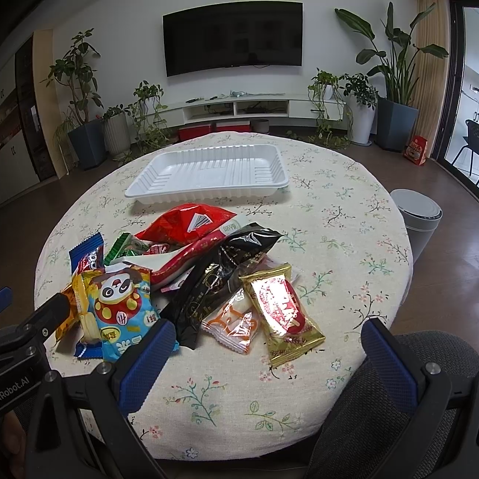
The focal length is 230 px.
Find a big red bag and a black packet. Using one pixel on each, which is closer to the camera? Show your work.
Big red bag: at (185, 223), depth ≈ 23.6 cm
Black packet: at (212, 282), depth ≈ 18.4 cm
Depths: 18.4 < 23.6
Closer: black packet
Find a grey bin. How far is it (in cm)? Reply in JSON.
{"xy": [421, 213], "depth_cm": 62.2}
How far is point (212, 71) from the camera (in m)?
1.631
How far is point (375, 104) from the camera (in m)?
1.669
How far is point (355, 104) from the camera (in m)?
1.696
